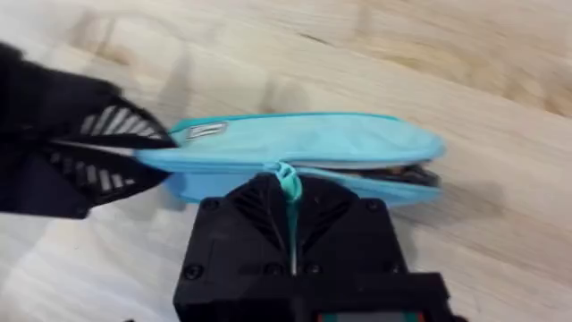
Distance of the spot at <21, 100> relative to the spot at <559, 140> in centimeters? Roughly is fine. around 40 centimeters
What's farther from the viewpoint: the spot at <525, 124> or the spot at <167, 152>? the spot at <525, 124>
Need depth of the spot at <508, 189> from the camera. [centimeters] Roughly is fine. around 28 centimeters
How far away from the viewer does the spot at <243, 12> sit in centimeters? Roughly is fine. around 33 centimeters
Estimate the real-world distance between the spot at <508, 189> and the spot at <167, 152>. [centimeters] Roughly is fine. around 28 centimeters
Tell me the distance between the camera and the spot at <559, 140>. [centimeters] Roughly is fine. around 28 centimeters
